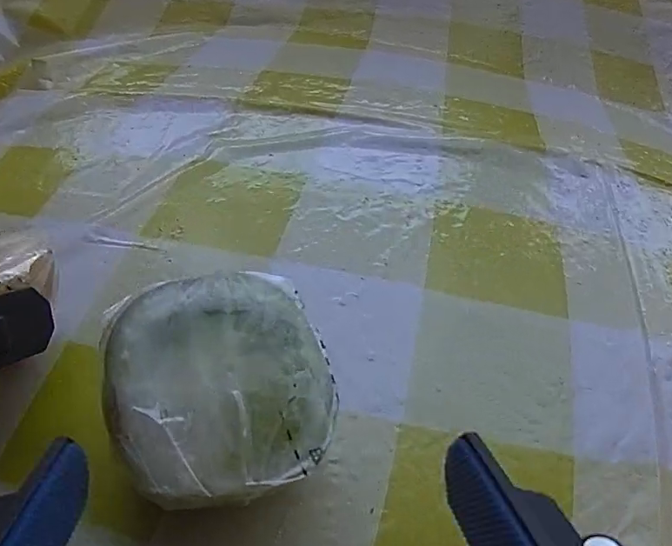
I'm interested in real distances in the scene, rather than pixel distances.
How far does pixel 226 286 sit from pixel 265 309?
12 millimetres

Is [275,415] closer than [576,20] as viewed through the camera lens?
Yes

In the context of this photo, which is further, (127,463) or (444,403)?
(444,403)

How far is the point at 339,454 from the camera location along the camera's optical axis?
0.146 meters

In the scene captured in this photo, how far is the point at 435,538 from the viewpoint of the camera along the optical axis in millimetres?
130

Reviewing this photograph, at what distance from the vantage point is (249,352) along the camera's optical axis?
12.9 centimetres

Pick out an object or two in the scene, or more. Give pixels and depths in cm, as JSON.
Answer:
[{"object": "green wrapped fruit", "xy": [223, 385], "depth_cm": 12.2}]

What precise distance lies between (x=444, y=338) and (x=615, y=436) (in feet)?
0.224

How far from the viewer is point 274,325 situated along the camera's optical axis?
13.5 cm

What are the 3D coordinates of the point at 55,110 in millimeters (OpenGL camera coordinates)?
(-167, 102, -284)

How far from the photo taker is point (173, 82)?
30.8 centimetres

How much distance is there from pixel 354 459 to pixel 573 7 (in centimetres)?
40.7

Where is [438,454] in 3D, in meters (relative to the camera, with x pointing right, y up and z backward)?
(0.031, -0.052, -0.148)

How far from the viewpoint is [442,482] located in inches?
5.57

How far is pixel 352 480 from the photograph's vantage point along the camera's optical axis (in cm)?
14.1

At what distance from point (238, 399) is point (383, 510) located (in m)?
0.052

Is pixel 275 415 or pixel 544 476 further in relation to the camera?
pixel 544 476

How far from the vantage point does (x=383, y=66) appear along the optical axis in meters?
0.335
